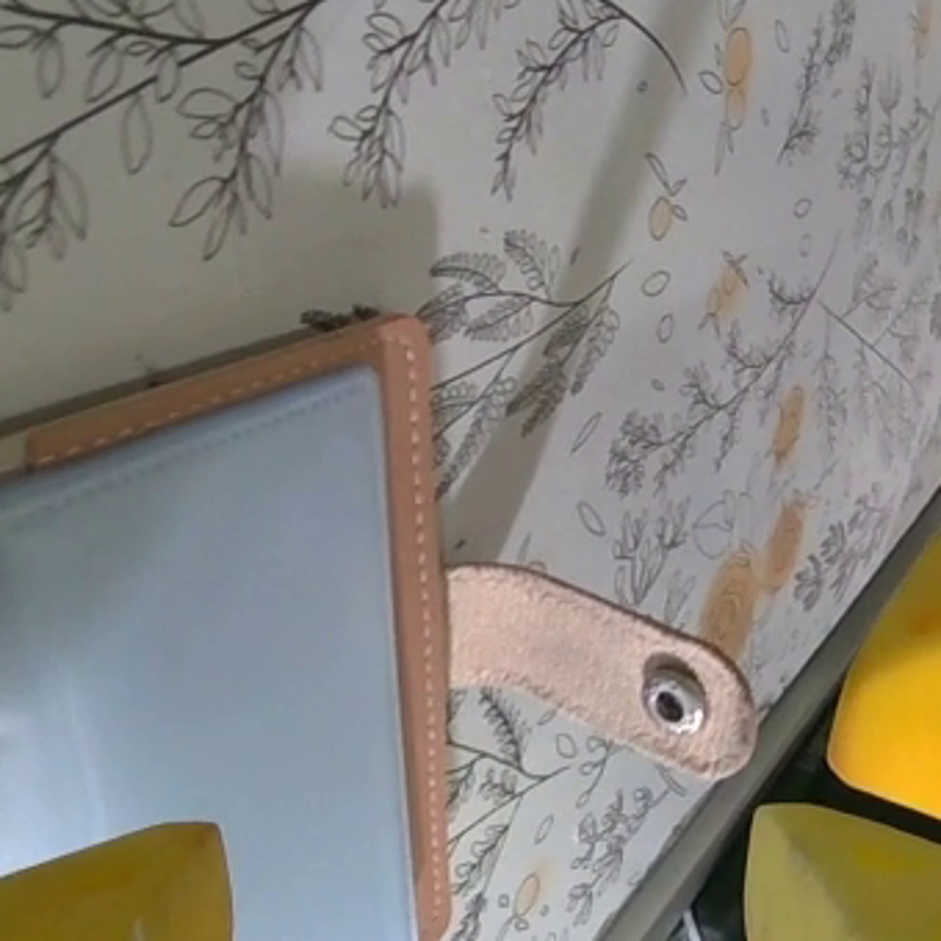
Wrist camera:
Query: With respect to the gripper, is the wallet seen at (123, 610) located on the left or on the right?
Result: left
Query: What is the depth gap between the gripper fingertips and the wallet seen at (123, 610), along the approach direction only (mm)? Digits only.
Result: 19
